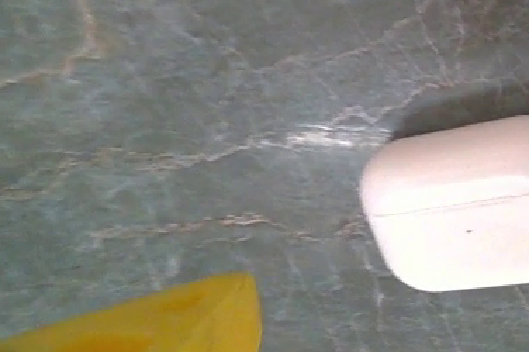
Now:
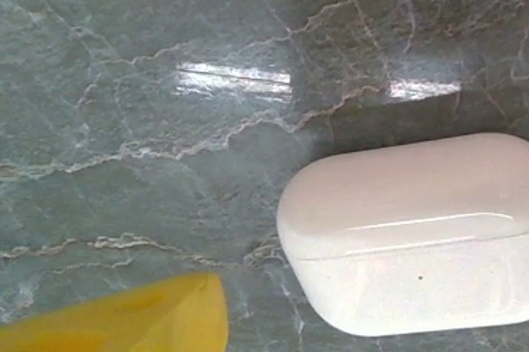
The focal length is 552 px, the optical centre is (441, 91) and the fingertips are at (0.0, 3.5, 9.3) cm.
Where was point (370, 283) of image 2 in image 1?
[428, 236]
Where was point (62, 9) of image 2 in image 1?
[215, 34]
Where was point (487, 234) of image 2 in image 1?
[518, 193]
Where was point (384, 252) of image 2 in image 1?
[438, 209]
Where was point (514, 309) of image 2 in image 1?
out of view
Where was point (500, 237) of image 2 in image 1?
out of view
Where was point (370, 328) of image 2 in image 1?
[432, 283]
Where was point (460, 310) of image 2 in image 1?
[503, 264]
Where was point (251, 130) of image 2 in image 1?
[342, 122]
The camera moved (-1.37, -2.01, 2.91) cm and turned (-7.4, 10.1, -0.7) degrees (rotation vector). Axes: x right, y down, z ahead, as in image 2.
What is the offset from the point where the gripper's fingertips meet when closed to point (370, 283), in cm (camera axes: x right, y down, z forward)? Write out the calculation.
Same point in image 1: (428, 236)
Lens distortion: small
Without the rotation = (428, 236) rotated by (7.4, -10.1, 0.7) degrees = (329, 163)
Shift in y = 163 - 283 = -120 px
Pixels from centre = 163 - 91 = 72 px
Depth = (focal length * move down - pixels from centre * move ahead) / shift = (552 * (-2.01) - 72 * 2.91) / (-120) = (-1109.52 - 209.52) / (-120) = -1319.04 / (-120) = 11.0 cm
Right of the camera = (x - centre x) * depth / focal length = (370 - 441) * 11.0 / 552 = -1.4 cm
Down from the camera = (y - centre y) * depth / focal length = (283 - 91) * 11.0 / 552 = 3.8 cm
From the fingertips = (right, down, depth) - fingertips = (-1.4, 3.8, 11.0) - (0.0, 3.5, 9.3) = (-1.4, 0.3, 1.7) cm
Would closing now pinch that exact spot? maybe
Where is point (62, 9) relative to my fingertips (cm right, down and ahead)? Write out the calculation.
Same point in image 1: (215, 34)
Lens distortion: small
Without the rotation = (215, 34) rotated by (7.4, -10.1, 0.7) degrees = (85, -53)
Shift in y = -53 - 9 = -62 px
Pixels from centre = -53 - 91 = -144 px
Depth = (focal length * move down - pixels from centre * move ahead) / shift = (552 * (-2.01) - (-144) * 2.91) / (-62) = (-1109.52 - (-419.04)) / (-62) = -690.48 / (-62) = 11.1 cm
Right of the camera = (x - centre x) * depth / focal length = (62 - 441) * 11.1 / 552 = -7.6 cm
Down from the camera = (y - centre y) * depth / focal length = (9 - 91) * 11.1 / 552 = -1.6 cm
From the fingertips = (right, down, depth) - fingertips = (-7.6, -1.6, 11.1) - (0.0, 3.5, 9.3) = (-7.6, -5.1, 1.8) cm
Would closing now pinch that exact spot? no
